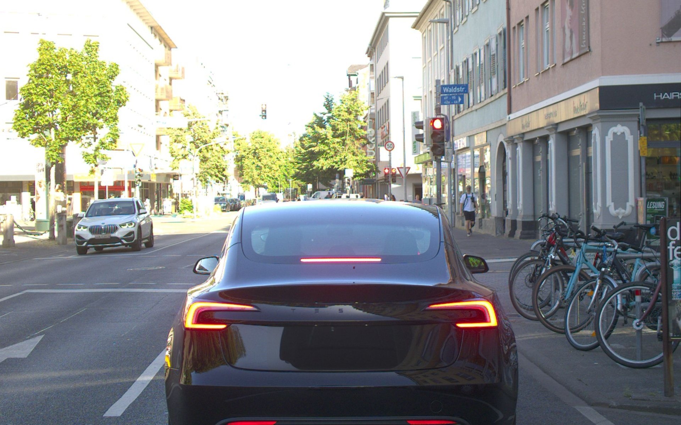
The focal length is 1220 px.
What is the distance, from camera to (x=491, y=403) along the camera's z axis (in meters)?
5.66

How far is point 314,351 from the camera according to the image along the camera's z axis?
5734 millimetres

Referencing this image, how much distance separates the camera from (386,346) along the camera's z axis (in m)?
5.74

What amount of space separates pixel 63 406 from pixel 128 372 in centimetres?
158

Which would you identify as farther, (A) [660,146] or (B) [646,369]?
(A) [660,146]

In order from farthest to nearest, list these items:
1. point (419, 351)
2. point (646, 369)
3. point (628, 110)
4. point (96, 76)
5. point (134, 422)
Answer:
point (96, 76)
point (628, 110)
point (646, 369)
point (134, 422)
point (419, 351)

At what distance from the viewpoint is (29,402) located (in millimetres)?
8840

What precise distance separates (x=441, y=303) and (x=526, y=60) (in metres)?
33.9

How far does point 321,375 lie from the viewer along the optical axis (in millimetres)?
5705

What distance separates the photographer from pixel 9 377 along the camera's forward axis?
10.1 meters

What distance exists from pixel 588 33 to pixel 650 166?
13.8 feet

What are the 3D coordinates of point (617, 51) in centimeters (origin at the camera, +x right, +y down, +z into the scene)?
(626, -349, 2720)

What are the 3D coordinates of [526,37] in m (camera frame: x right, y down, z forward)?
(6.03, -5.45, 38.89)

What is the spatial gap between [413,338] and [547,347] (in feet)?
20.1

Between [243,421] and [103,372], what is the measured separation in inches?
192

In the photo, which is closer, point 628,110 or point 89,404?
point 89,404

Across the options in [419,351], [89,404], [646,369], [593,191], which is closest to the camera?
[419,351]

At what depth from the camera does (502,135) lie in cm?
4399

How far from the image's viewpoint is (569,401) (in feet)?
29.0

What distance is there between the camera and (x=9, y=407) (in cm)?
862

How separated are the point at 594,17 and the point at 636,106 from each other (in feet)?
9.71

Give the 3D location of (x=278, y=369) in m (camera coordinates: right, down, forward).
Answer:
(-0.28, 0.75, 5.71)
